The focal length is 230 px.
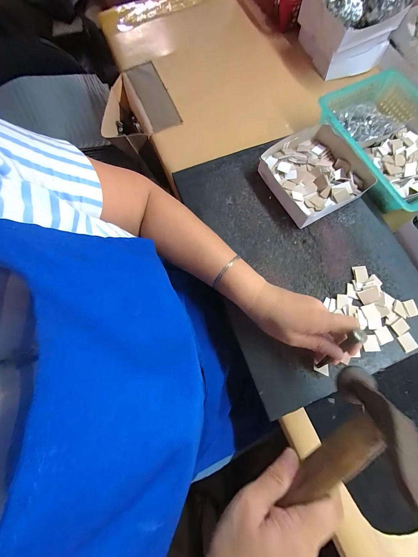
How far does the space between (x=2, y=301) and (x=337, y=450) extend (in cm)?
27.2

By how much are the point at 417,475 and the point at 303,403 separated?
0.16 meters

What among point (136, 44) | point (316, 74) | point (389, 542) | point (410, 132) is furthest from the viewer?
point (136, 44)

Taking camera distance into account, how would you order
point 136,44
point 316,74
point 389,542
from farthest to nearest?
point 136,44
point 316,74
point 389,542

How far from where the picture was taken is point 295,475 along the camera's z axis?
21.5 cm

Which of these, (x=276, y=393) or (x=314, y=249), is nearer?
(x=276, y=393)

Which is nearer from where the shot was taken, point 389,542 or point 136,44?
point 389,542

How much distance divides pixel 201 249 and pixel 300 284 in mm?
164

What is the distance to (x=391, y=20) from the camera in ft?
1.11

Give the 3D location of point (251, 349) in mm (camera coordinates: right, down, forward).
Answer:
(63, 99, 330)

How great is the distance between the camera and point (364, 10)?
33.6cm

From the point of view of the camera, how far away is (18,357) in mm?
135

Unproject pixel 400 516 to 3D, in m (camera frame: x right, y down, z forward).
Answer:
(0.239, 0.292, 0.292)

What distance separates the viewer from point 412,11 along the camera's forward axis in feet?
1.24

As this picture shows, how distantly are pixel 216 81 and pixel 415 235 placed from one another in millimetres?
505

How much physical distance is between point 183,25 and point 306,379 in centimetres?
71.2

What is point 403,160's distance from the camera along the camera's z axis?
361 mm

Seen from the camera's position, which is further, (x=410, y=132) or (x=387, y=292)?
(x=410, y=132)

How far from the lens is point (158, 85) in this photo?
451 mm

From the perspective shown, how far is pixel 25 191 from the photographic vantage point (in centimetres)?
16.4

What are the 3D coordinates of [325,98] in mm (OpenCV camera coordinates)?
(210, -320, 371)

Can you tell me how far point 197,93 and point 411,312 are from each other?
582 mm

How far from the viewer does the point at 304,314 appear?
263mm
